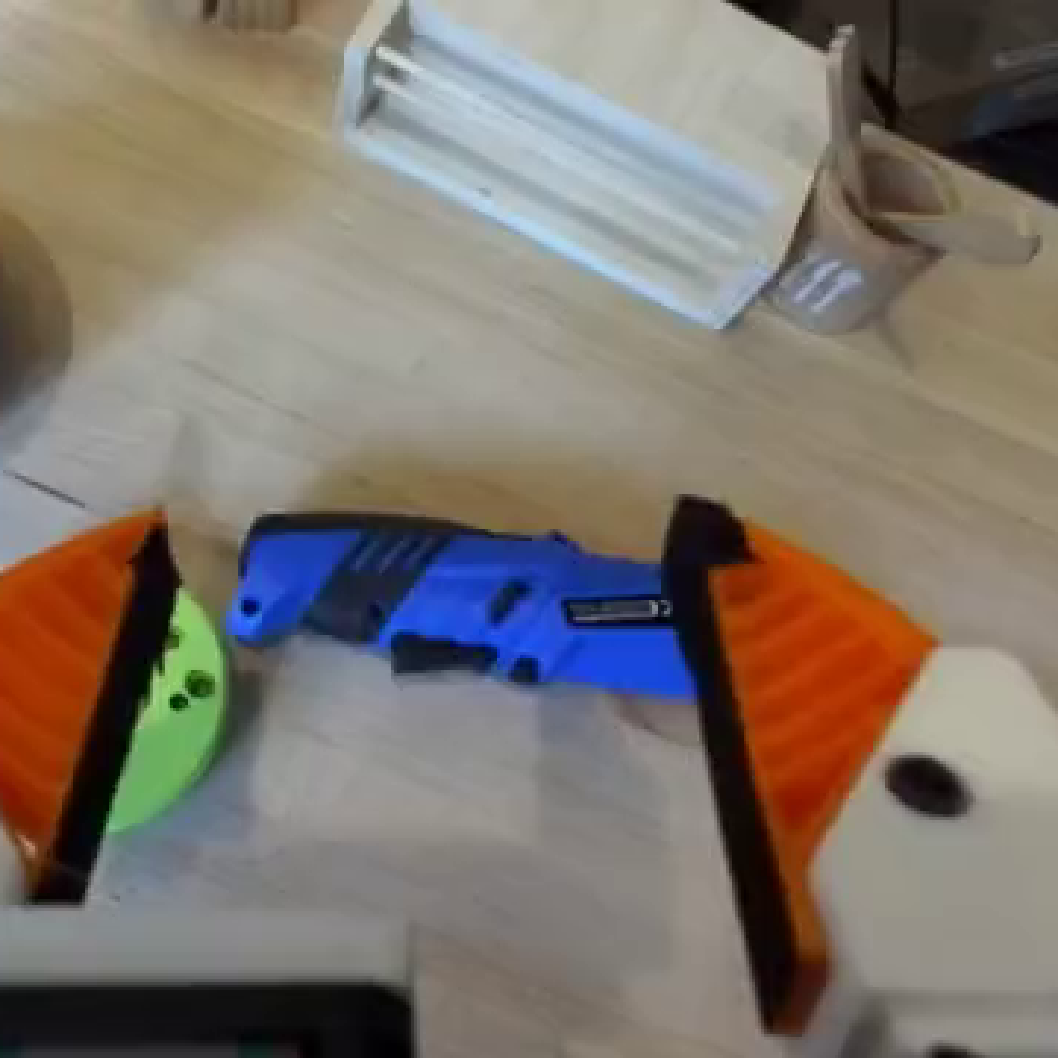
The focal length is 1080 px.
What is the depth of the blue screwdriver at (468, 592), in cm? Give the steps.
Physical size ~ 4.9 cm
Edge pixels: (459, 670), (476, 530)
Size in pixels = sqrt((476 - 459)**2 + (670 - 530)**2) = 141 px
Depth = focal length * physical size / size in pixels = 1080 * 4.9 / 141 = 37.5 cm
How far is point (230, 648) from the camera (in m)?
0.376
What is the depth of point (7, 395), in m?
0.397
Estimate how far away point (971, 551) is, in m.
0.446
